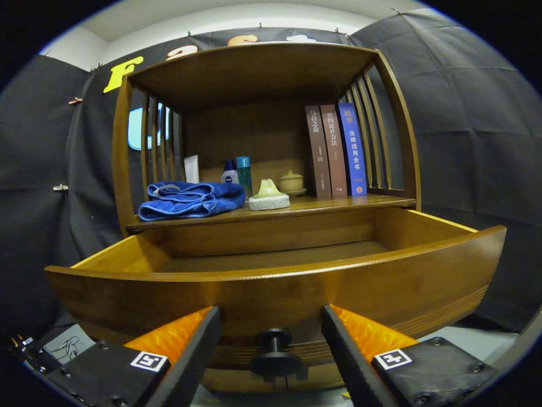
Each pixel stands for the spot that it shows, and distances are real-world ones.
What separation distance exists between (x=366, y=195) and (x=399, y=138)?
0.171 m

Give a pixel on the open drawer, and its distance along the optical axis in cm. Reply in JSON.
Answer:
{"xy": [274, 286], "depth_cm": 12.9}

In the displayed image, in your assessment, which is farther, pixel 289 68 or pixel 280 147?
pixel 280 147

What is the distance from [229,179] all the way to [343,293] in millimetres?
542

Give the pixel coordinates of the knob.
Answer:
[274,353]

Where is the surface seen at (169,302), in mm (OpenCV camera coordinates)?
(-76, 82, 129)

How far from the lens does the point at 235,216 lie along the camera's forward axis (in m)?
0.334

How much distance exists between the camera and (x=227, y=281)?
128 mm

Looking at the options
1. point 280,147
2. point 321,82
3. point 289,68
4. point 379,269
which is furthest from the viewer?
point 280,147

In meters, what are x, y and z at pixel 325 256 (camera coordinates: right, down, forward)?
(0.107, 0.116, 0.395)

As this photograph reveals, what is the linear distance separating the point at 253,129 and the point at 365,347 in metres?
0.694

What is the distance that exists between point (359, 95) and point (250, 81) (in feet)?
0.950

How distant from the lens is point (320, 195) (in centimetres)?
51.1

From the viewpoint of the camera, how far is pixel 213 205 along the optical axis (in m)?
0.342

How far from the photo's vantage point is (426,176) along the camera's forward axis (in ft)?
2.542

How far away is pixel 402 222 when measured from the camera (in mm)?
339

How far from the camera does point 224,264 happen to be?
0.408 m

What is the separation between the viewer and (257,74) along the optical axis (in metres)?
0.446

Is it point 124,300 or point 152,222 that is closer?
point 124,300
